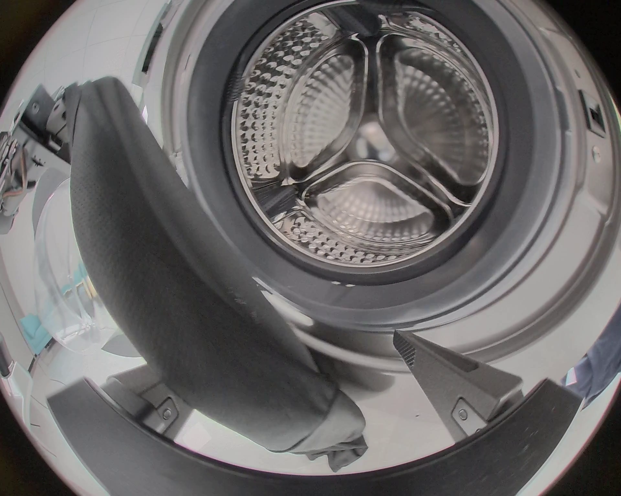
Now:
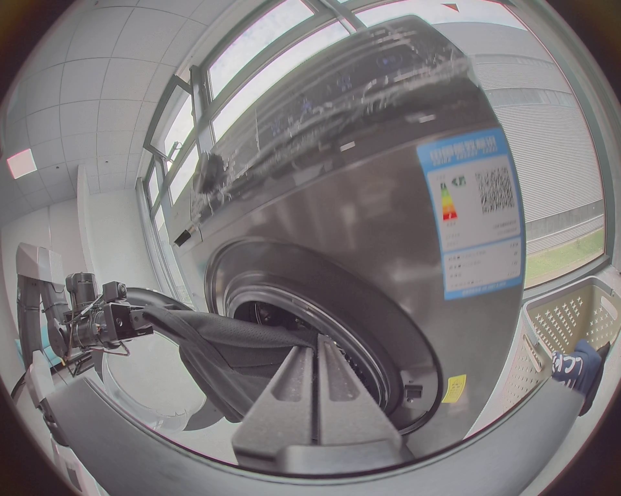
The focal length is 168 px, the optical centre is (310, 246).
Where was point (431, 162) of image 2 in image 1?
out of view
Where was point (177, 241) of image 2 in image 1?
[145, 66]
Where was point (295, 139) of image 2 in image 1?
out of view
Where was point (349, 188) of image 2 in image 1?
out of view
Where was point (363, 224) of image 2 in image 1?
out of view
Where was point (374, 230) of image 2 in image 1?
out of view
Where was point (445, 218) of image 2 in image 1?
out of view
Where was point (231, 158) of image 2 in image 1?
out of view
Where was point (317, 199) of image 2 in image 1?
out of view
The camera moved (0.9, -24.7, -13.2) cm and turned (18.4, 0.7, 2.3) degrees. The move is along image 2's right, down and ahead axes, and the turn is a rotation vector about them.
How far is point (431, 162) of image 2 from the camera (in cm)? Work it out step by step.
In image 1: out of view, so can't triangulate
Estimated depth ≈ 8.8 cm
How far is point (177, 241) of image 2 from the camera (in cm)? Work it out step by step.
In image 1: (145, 66)
Lens distortion: too large to triangulate
Estimated depth ≈ 33.3 cm
